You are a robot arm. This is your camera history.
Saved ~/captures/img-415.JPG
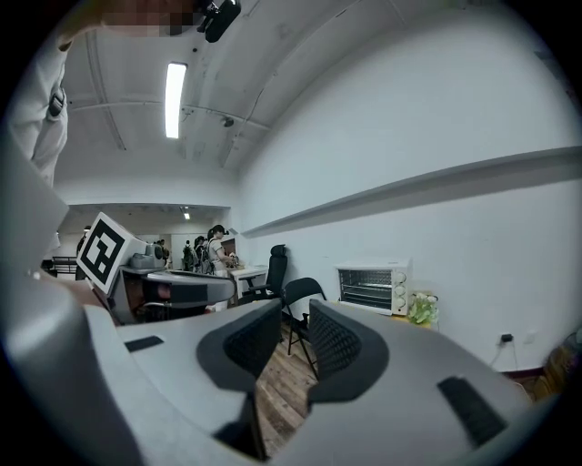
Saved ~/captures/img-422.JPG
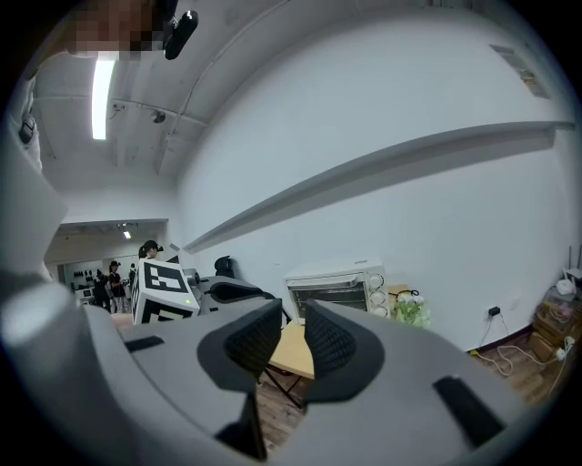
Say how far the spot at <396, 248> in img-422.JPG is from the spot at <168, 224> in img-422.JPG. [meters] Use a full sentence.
The spot at <168, 224> in img-422.JPG lies at a distance from the spot at <396, 248> in img-422.JPG of about 3.62 meters.
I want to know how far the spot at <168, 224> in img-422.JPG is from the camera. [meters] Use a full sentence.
The estimated depth of the spot at <168, 224> in img-422.JPG from the camera is 2.30 meters.
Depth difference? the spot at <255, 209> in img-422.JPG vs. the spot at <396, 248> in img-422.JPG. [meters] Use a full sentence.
Along the optical axis, the spot at <255, 209> in img-422.JPG is offset behind the spot at <396, 248> in img-422.JPG by 0.48 meters.
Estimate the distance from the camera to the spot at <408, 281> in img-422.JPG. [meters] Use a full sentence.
The estimated depth of the spot at <408, 281> in img-422.JPG from the camera is 0.66 meters.
